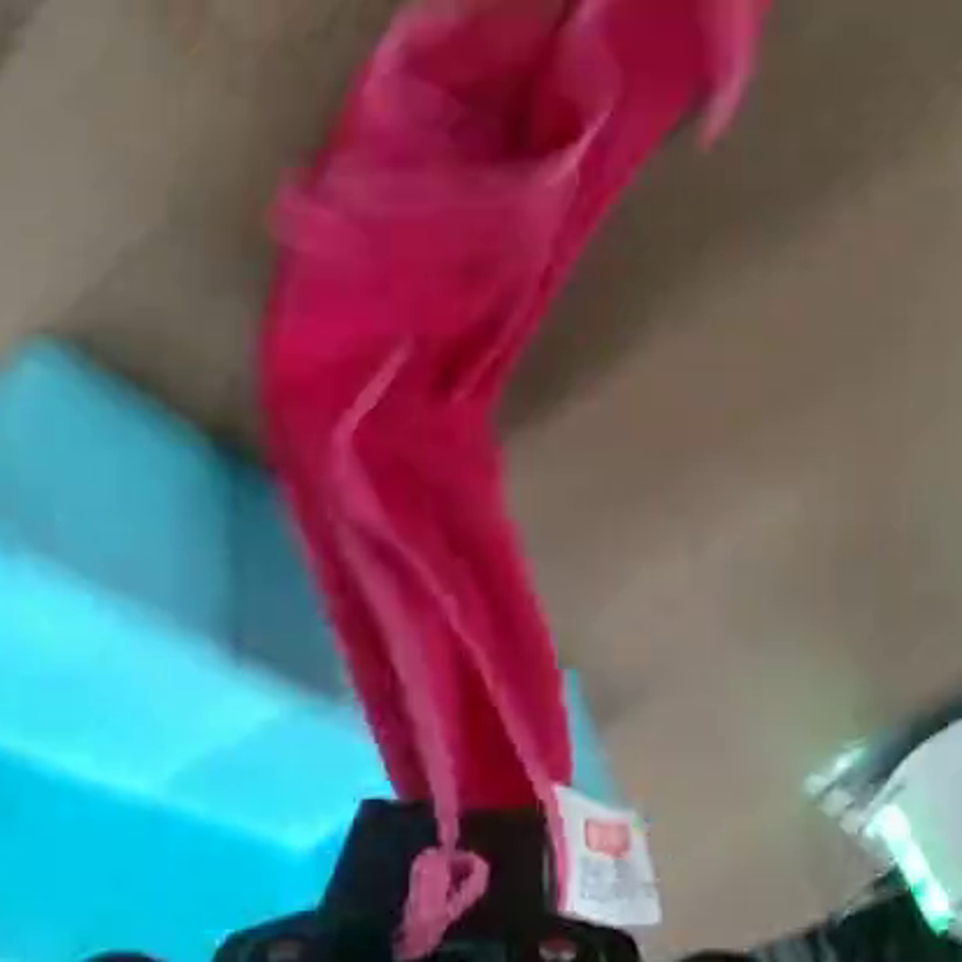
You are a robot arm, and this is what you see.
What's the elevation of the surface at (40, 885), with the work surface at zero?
63mm

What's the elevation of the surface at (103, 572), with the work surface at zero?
92mm

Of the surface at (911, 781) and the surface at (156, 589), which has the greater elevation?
the surface at (156, 589)

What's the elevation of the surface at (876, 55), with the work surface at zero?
0mm

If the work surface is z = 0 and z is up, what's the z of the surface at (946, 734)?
17mm

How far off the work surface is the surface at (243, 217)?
0mm

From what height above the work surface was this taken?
278mm

